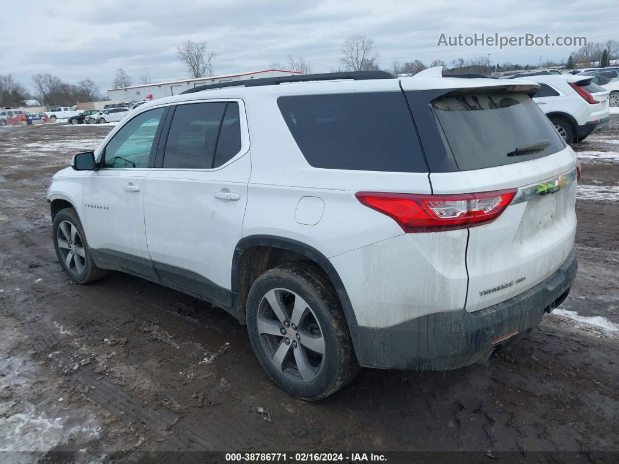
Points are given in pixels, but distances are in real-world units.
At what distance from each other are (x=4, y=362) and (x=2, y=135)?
128 ft

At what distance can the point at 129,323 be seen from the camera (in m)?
4.26

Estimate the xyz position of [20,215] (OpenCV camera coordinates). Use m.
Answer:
(-5.38, -0.30, 8.66)

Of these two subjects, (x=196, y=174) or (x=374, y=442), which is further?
(x=196, y=174)

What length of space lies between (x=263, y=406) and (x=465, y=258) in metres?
1.64

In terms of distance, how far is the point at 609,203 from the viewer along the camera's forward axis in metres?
7.28

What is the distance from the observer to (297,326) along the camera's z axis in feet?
9.70

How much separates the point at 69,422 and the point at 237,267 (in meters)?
1.44

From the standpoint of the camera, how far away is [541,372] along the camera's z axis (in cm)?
320

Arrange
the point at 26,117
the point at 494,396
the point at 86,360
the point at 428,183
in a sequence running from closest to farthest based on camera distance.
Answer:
the point at 428,183 → the point at 494,396 → the point at 86,360 → the point at 26,117

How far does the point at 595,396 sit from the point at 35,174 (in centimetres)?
1502

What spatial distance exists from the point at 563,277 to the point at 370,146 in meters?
1.48

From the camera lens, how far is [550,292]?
2732 millimetres

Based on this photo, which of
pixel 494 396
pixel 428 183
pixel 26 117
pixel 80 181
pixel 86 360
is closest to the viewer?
pixel 428 183

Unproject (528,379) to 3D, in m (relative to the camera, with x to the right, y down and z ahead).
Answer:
(1.48, 0.99, 3.14)

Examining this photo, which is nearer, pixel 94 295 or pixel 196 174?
pixel 196 174

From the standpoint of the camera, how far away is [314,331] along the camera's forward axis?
9.82 ft

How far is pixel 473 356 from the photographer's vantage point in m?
2.48

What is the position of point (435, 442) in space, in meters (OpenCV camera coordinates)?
(0.72, 1.20, 2.66)

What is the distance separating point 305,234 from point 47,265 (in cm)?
461

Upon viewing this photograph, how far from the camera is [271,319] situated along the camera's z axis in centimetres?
316

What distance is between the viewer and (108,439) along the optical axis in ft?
9.23

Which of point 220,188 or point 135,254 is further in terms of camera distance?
point 135,254
